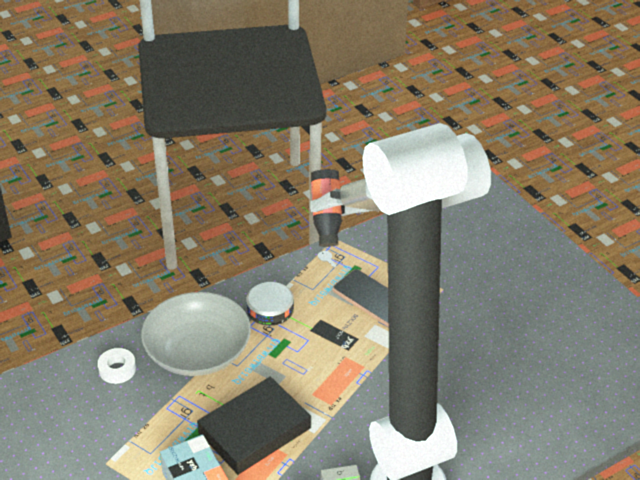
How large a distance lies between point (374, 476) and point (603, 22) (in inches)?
101.81

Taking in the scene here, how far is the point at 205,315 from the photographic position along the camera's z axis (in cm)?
211.8

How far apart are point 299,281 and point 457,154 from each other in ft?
2.65

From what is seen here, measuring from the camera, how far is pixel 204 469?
71.65 inches

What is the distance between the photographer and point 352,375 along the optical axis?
2.04 metres

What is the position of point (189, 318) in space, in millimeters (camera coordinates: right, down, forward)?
(-233, 140, 2116)

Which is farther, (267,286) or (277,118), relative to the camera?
(277,118)

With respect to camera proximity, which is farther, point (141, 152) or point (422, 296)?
point (141, 152)

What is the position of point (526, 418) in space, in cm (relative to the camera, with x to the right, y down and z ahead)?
(34.4, 29.7, 197.2)

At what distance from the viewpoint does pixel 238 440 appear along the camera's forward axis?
6.203 ft

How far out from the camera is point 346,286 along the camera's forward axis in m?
2.19

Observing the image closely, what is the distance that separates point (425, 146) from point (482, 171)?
0.20 metres

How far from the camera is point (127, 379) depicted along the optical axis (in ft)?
6.65

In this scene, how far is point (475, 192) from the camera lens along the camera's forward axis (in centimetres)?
163.5

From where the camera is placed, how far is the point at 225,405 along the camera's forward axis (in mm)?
1943

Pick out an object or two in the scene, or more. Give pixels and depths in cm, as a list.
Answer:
- phone (364,294): 217.2 cm
- bowl (196,333): 210.3 cm

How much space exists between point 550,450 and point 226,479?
0.53m

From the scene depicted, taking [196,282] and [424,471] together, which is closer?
[424,471]
